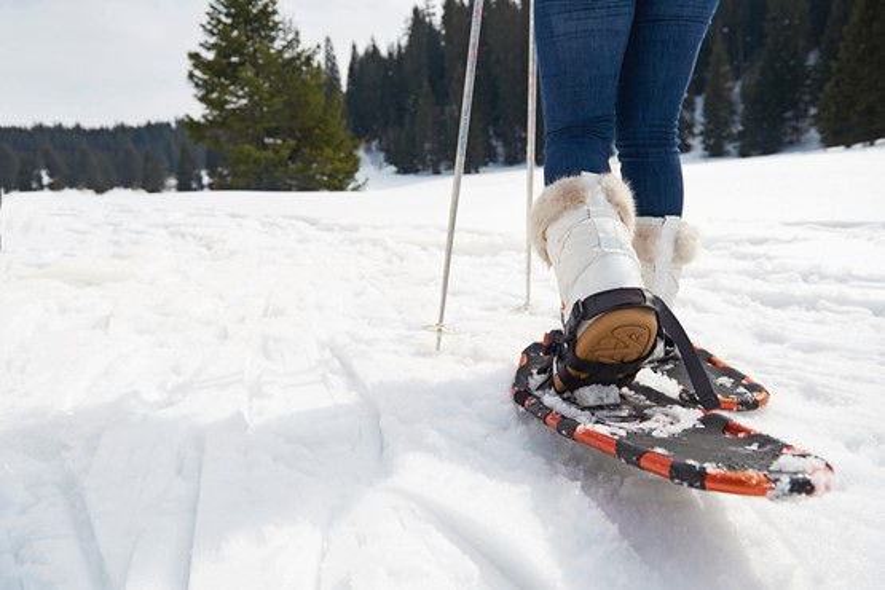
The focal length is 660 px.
Operator: Tell me the distance between the camera and the white winter boot at pixel (595,276).
Robot: approximately 0.897 m
Operator: What is the distance between the black snowshoe deck at pixel (673,428) and the white winter boot at pixel (595,276), measured point to point?
Robot: approximately 0.228 m
Operator: Determine the distance from point (589,86) to point (665,203).
Robot: approximately 0.244 m
Operator: Which is nearer in depth, the black snowshoe deck at pixel (673,428) or point (657,201)?
Robot: the black snowshoe deck at pixel (673,428)
Operator: Please estimate how far point (291,504) lies from point (657,201).
Robot: approximately 0.772 m
Operator: Quick one: depth of point (589,86)?
Robot: approximately 1.055 m
Operator: From this vantage point, how far off is point (291,504)?
Robot: approximately 0.790 m
Operator: depth of point (665,203)
Robot: approximately 1.136 m
